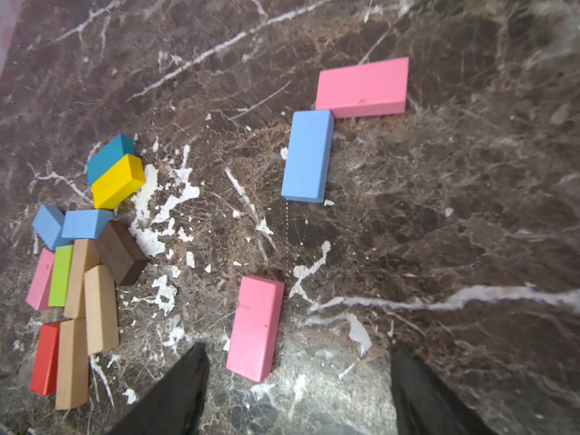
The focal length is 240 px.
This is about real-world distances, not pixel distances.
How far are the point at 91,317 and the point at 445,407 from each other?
29.4 centimetres

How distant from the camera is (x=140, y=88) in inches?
11.60

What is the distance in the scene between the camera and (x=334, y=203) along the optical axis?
17.4 centimetres

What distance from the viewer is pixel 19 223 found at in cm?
35.9

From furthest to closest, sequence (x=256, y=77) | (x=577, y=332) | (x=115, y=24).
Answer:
(x=115, y=24)
(x=256, y=77)
(x=577, y=332)

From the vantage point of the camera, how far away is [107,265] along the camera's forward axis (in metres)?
0.24

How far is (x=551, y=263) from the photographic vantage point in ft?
0.40

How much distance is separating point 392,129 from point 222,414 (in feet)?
0.76

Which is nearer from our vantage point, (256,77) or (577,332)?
(577,332)

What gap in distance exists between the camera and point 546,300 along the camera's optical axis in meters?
0.12

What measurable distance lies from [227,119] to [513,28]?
0.704 feet

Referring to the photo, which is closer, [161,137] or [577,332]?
[577,332]

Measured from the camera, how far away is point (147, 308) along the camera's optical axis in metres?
0.23

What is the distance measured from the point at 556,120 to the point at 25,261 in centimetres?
55.3

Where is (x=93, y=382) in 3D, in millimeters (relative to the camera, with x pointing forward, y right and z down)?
(246, -194, 152)

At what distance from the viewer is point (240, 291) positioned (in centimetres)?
17.8

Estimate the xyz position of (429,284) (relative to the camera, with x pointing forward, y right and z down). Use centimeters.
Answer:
(14.3, 8.3, 3.8)
